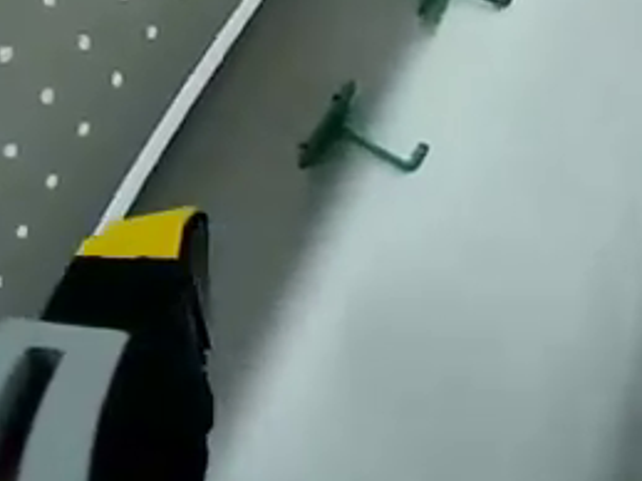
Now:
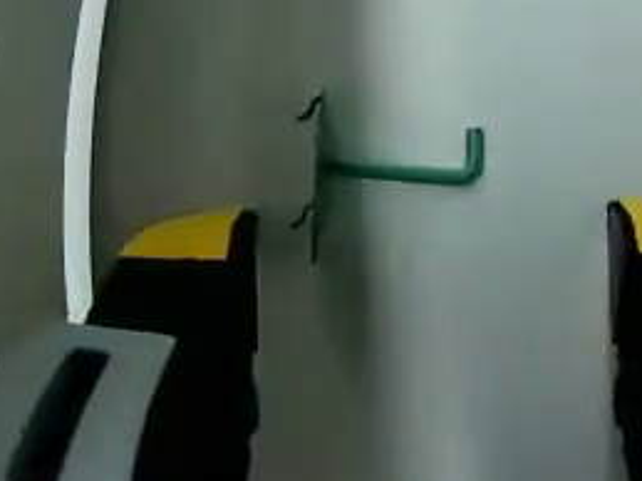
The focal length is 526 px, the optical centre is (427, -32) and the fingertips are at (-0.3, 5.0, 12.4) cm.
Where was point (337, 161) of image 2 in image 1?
[342, 124]
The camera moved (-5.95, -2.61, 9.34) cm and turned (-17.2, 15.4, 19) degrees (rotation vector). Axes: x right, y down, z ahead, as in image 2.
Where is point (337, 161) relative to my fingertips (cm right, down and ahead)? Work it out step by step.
Match in image 1: (342, 124)
Lens distortion: small
Corrected for the turn = (342, 124) rotated by (17.2, -15.4, -19) degrees = (229, 12)
Disparity in y = 12 − 161 = -149 px
Pixels from centre = 12 − (-32) = 44 px
Depth = (focal length × move down − pixels from centre × move ahead) / disparity = (526 × (-2.61) − 44 × 9.34) / (-149) = (-1372.86 − 410.96) / (-149) = -1783.82 / (-149) = 12.0 cm
Right of the camera ≈ -2.2 cm
Down from the camera ≈ 4.6 cm
From the fingertips = (right, down, depth) − fingertips = (-2.2, 4.6, 12.0) − (-0.3, 5.0, 12.4) = (-1.9, -0.4, -0.4) cm
If I closed now, would that point be between the fingertips? yes
